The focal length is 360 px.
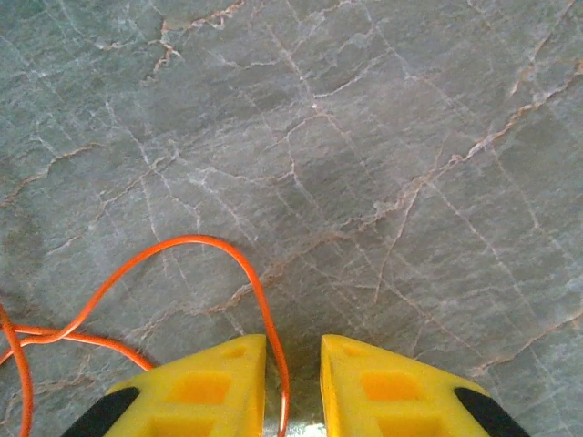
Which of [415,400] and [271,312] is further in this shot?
[271,312]

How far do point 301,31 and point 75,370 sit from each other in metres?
0.111

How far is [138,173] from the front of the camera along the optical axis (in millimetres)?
95

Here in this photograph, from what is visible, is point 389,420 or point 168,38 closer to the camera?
point 389,420

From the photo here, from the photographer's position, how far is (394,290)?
0.091 metres

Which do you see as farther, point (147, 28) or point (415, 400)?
point (147, 28)

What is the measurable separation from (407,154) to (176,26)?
6.8 centimetres

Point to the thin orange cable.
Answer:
(191,238)

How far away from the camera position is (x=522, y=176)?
87 mm

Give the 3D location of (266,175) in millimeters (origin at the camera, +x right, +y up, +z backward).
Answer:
(-7, 10, -92)

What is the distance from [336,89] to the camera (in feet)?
0.294

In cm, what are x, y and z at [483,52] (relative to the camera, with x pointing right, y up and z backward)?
(4.6, 4.0, -8.6)

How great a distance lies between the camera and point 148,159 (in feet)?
0.311

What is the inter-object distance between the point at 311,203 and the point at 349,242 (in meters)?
0.014

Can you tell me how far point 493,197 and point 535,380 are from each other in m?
0.047

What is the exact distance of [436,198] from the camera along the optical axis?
0.291ft

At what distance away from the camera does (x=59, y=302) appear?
9.9 cm

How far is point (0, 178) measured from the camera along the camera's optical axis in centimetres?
9.9
